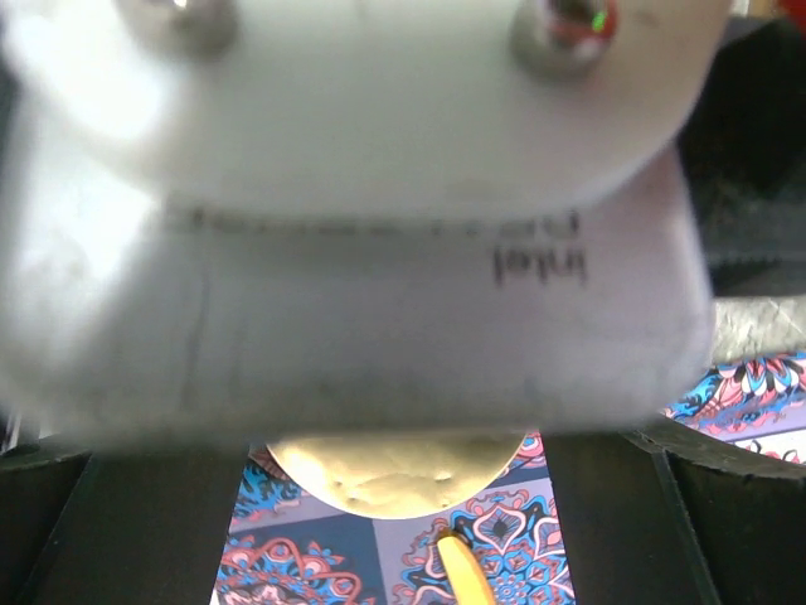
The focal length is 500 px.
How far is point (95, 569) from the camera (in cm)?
7.6
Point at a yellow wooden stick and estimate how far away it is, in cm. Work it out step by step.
Position in the image: (466, 574)
Endpoints: (449, 578), (479, 566)
Size in pixels = √((479 − 449)² + (578 − 566)²) = 32 px
Physical size ≈ 1.5 cm
Distance from the camera = focal length × physical size ÷ size in pixels = 500 × 1.5 ÷ 32 = 23.4 cm
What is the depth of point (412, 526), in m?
0.22
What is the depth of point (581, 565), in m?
0.11
